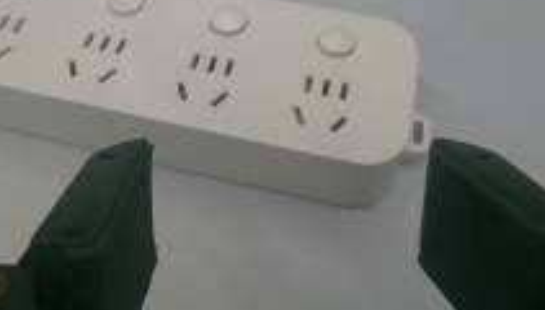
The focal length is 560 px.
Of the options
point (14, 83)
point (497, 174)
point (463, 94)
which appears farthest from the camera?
point (463, 94)

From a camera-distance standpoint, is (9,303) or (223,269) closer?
(9,303)

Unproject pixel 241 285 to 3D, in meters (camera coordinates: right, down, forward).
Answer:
(-0.011, 0.045, 0.195)

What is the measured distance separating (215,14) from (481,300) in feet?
0.52

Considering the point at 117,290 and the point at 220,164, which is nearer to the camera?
the point at 117,290

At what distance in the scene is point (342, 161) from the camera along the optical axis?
0.19 meters

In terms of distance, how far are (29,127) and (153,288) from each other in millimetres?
81

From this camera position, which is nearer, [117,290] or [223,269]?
[117,290]

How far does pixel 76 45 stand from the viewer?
204 mm

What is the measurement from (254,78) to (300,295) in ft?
0.26

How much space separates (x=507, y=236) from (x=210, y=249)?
134mm

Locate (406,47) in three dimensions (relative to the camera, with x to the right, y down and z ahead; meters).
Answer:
(0.050, -0.040, 0.215)

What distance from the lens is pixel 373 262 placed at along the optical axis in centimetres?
20.4

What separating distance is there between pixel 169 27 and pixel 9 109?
0.07m

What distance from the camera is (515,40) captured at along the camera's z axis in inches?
10.42

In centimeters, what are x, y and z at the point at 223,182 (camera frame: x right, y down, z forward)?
(-1.9, 1.0, 21.5)

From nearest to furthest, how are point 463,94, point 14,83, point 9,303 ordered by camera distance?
1. point 9,303
2. point 14,83
3. point 463,94

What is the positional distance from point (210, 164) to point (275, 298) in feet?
0.17

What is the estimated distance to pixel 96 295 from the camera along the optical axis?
0.07 meters

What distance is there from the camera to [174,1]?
0.22 meters

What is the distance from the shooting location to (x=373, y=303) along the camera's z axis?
0.643ft

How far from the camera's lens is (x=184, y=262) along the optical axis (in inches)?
7.78

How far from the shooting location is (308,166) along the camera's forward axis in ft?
0.64
